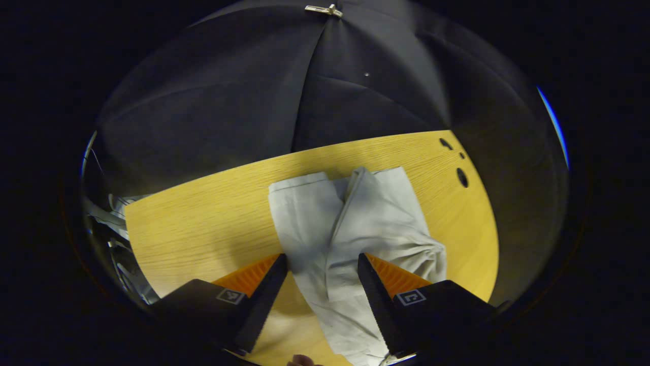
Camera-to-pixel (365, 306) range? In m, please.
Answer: 0.126 m
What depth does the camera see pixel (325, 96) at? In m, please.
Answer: 0.413 m
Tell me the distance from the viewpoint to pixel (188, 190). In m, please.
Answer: 0.145 m
